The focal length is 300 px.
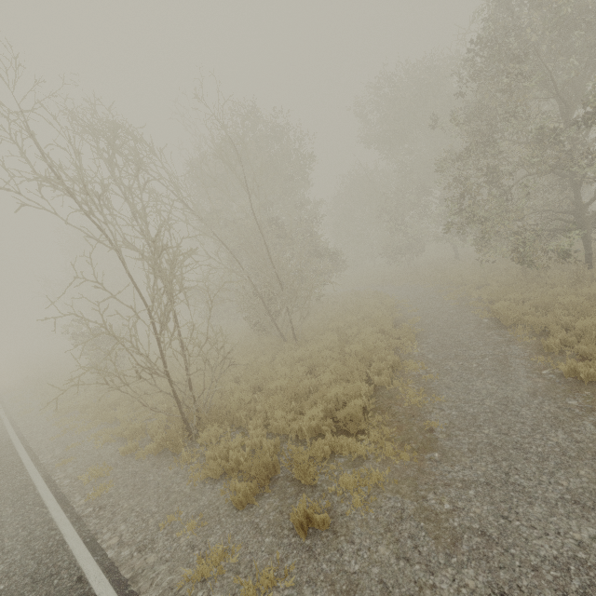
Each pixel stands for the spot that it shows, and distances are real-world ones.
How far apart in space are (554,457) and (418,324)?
8372mm

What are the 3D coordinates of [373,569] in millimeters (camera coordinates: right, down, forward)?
(926, 3313, 3637)

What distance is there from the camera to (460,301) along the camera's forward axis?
1473 centimetres

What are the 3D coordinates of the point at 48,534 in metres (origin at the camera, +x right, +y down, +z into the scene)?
(-4.59, 4.35, 5.49)

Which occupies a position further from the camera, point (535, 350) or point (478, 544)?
point (535, 350)

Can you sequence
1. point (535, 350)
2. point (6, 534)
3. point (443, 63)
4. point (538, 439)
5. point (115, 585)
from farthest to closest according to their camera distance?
point (443, 63)
point (535, 350)
point (6, 534)
point (538, 439)
point (115, 585)

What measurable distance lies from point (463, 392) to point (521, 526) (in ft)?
12.0

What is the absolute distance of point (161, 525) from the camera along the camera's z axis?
17.0ft

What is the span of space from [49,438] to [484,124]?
21.1 metres

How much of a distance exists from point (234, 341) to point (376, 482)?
1320 cm

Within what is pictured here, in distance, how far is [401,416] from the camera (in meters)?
6.81

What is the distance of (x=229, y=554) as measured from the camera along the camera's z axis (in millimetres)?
4332

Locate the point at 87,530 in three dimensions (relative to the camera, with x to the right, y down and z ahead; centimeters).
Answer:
(-388, 428, 548)

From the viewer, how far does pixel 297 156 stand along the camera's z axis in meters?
20.1

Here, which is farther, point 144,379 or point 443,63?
point 443,63

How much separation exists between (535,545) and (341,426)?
3665 millimetres

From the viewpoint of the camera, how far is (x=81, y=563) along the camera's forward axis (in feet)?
15.3

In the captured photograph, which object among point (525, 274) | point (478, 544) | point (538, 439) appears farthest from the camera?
point (525, 274)

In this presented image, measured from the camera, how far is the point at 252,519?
191 inches

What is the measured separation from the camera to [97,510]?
237 inches

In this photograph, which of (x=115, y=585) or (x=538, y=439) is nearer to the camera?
(x=115, y=585)

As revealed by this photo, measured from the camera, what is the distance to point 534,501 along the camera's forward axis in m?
4.06
